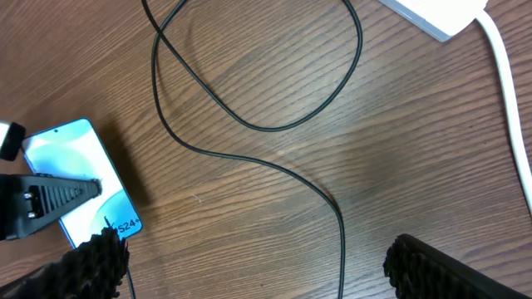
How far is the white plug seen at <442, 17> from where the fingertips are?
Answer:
Around 257 mm, I'd say.
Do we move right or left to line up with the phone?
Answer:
left
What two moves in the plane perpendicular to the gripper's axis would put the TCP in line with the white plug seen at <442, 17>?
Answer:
Move 155 mm right and 79 mm up.
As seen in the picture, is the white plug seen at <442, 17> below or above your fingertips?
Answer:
In the picture, the white plug seen at <442, 17> is above the fingertips.
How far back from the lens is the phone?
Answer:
It's roughly 313 mm from the lens.
